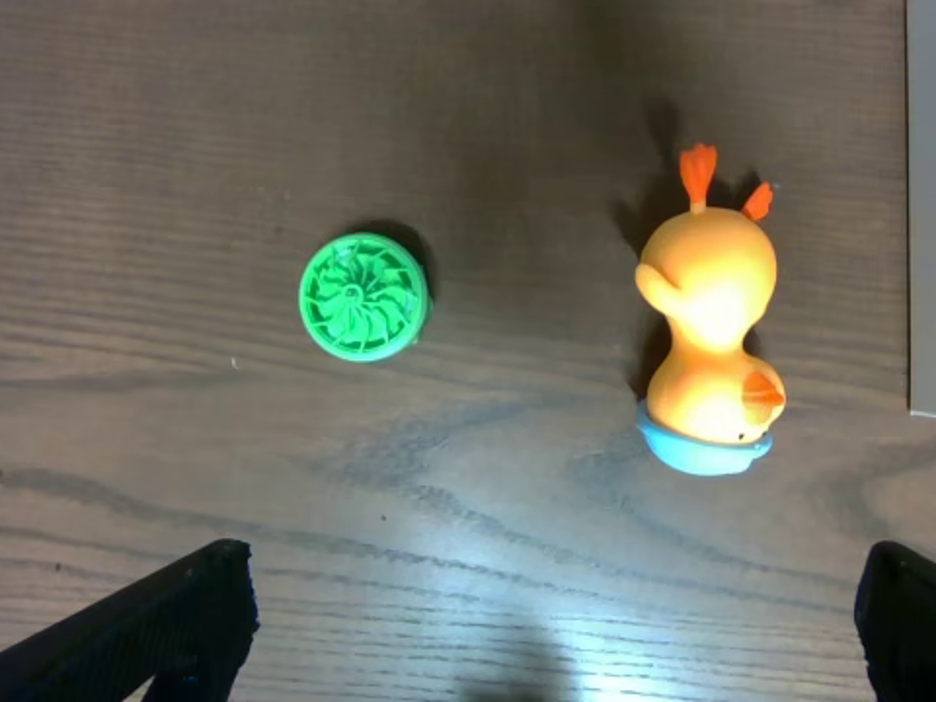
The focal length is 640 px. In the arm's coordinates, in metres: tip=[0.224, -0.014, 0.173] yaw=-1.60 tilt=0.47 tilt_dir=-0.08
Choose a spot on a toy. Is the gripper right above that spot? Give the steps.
Toy: pixel (712, 406)
Going straight down, the gripper lands at: (535, 435)
Gap right in the picture ≈ 0.065 m
Gap up in the picture ≈ 0.017 m
Picture right, in the arm's axes = (cos(yaw), sin(yaw)) = (cos(-1.60), sin(-1.60)) = (-0.029, -1.000)
Picture up, in the arm's axes = (-sin(yaw), cos(yaw)) = (1.000, -0.029)
Move = gap right × picture right + gap up × picture up = 0.065 × (-0.029, -1.000) + 0.017 × (1.000, -0.029) = (0.015, -0.065) m
New position = tip + move = (0.224, -0.014) + (0.015, -0.065) = (0.239, -0.079) m
Distance to move = √(0.015² + (-0.065)²) = 0.067 m
Lined up (within 0.02 m)? 0.067 ≥ 0.02, so no
